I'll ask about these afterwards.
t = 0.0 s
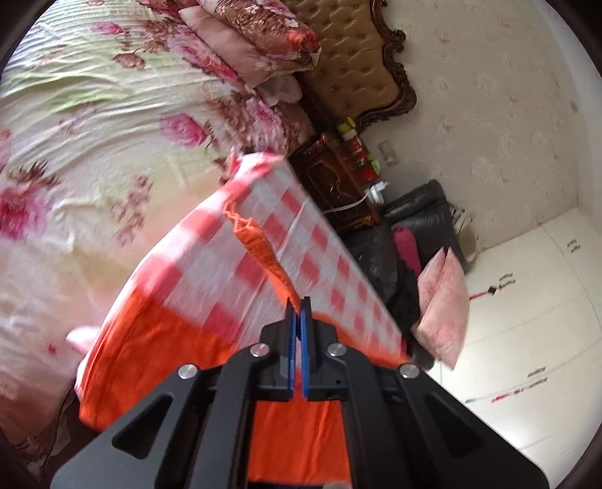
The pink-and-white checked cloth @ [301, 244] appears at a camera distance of 500 mm.
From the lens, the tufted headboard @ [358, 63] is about 1018 mm away.
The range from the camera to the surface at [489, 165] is 1158 mm.
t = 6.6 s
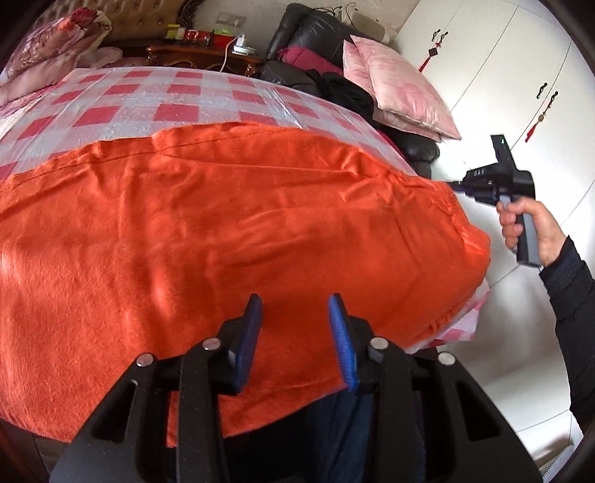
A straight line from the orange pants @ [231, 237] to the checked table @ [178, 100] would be 262 mm long.
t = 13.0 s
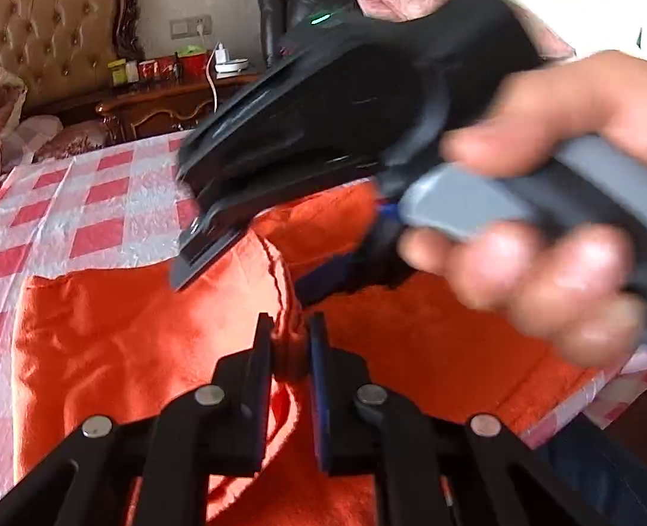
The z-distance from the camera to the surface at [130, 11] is 1065 mm.
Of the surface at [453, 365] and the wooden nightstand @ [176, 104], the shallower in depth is the surface at [453, 365].
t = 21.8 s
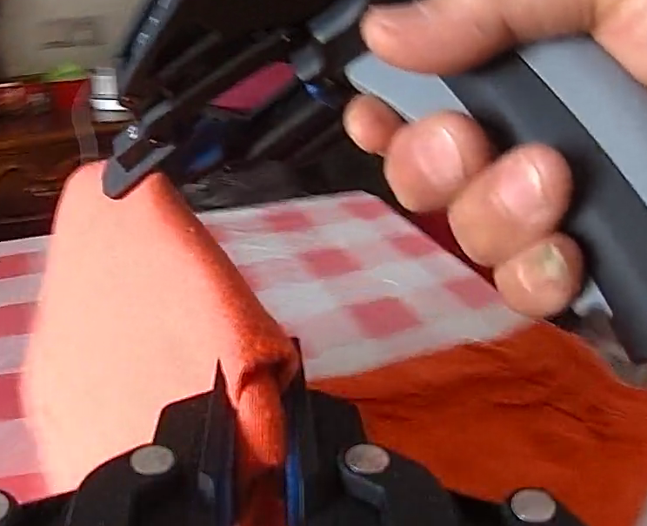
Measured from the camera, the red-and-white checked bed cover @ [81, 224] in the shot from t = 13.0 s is 335 mm away.
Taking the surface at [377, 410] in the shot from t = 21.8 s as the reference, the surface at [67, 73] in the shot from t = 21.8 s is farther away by 890 mm.
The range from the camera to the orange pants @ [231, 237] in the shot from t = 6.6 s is 138 mm.
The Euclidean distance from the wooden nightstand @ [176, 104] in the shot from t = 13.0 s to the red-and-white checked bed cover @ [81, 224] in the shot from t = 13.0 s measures 850 mm.
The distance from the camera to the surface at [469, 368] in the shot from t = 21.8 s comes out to 387 mm.
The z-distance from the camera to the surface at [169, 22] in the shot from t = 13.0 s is 1193 mm.
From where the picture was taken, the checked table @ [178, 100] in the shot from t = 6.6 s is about 248 mm away.
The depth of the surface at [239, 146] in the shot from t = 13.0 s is 112 mm.
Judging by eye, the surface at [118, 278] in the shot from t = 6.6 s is 95 mm from the camera.
